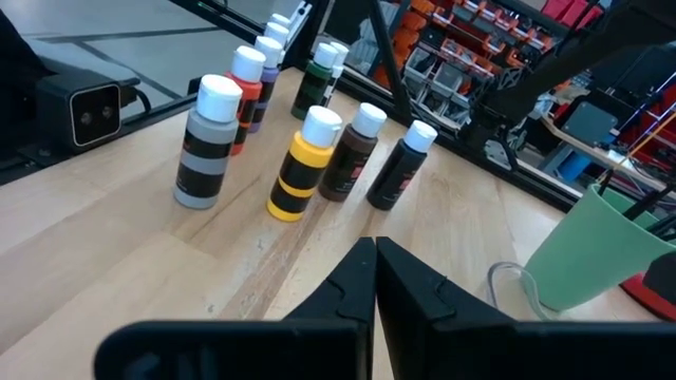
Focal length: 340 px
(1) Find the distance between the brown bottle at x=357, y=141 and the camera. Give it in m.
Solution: ~0.31 meters
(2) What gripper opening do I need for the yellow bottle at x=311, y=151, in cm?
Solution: ~3 centimeters
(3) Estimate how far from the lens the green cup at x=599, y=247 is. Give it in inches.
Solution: ~12 inches
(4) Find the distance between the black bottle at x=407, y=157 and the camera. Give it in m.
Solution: ~0.34 meters
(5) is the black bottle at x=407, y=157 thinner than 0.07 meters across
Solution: Yes
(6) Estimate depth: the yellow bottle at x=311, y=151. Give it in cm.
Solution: ~26 centimeters
